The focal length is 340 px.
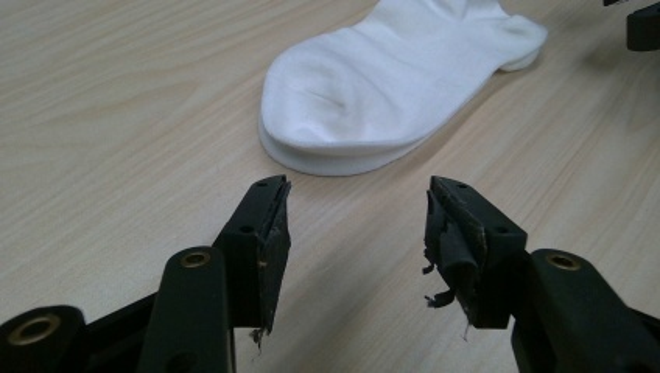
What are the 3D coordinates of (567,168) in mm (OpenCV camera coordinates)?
(119, -9, 168)

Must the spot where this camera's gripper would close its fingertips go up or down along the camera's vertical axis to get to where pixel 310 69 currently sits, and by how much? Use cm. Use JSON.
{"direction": "up", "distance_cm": 6.2}

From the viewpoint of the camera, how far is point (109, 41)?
7.20 inches

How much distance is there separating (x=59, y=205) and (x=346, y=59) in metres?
0.140

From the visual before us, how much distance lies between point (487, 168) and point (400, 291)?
0.253 feet

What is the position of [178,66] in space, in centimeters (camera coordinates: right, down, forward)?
(-8.0, -6.4, 17.8)

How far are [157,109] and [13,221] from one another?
0.072m

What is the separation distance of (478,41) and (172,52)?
0.172 metres

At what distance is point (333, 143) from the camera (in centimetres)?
14.1

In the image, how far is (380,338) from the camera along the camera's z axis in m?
0.120

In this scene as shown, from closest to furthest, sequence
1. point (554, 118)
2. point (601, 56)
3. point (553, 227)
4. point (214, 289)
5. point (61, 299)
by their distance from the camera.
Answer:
point (214, 289) < point (61, 299) < point (553, 227) < point (554, 118) < point (601, 56)

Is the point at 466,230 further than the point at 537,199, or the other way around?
the point at 537,199

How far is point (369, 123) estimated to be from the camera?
0.501ft

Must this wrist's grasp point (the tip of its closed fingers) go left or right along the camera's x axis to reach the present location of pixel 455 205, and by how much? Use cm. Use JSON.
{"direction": "right", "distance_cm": 2.2}

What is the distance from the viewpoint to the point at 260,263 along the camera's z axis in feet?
0.242

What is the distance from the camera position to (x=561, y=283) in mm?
62

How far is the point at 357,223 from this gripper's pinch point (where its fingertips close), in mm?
29

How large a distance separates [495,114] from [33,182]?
0.219 metres

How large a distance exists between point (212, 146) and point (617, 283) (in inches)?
7.20

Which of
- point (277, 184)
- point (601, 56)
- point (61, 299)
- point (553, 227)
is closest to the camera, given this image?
point (277, 184)

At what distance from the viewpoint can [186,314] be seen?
56mm

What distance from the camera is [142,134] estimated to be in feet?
0.506

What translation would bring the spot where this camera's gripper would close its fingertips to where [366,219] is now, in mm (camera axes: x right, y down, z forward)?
(6, 7, 30)

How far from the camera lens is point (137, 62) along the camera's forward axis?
17.7 cm

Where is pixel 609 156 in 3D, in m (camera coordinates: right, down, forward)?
(0.146, -0.016, 0.175)

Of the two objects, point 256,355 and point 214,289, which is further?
point 256,355

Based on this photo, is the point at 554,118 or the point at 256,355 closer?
the point at 256,355
